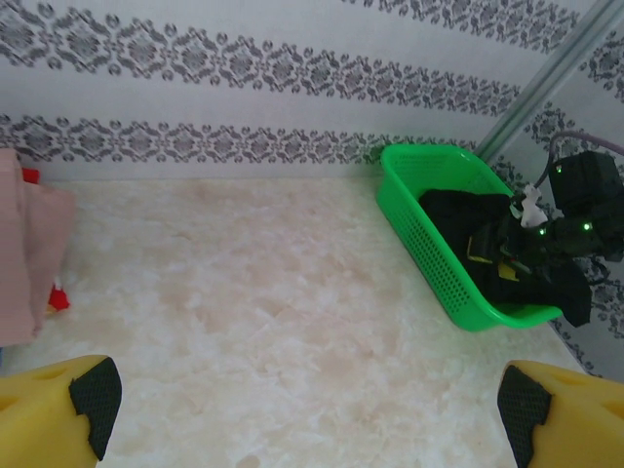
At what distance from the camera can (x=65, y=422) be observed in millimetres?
75

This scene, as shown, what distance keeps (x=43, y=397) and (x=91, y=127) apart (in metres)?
0.508

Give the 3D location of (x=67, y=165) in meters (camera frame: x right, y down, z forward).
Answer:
(-0.325, -0.098, 0.520)

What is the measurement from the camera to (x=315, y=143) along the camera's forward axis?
65.7 centimetres

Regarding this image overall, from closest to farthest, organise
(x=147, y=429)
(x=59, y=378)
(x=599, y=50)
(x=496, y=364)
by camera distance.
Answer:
(x=59, y=378), (x=147, y=429), (x=496, y=364), (x=599, y=50)

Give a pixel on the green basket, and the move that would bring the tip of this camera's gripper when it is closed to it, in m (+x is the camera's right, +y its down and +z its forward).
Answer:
[429,256], offset (0.198, -0.003, 0.522)

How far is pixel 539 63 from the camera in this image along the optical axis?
69.0 centimetres

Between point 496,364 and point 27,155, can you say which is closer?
point 27,155

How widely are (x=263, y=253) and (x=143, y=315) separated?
18.8 centimetres

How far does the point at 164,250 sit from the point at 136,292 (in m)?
0.072

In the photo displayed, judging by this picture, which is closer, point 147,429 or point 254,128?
point 147,429

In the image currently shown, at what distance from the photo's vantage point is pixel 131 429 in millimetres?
377

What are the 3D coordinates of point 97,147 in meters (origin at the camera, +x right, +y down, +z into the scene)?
(-0.281, -0.121, 0.516)

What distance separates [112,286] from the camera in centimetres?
46.4

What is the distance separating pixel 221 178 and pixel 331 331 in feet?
1.010

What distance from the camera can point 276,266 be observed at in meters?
0.564

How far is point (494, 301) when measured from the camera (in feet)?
2.057

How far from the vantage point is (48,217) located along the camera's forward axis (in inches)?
16.41

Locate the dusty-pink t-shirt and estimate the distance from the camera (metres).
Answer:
(24, 256), 0.355 metres
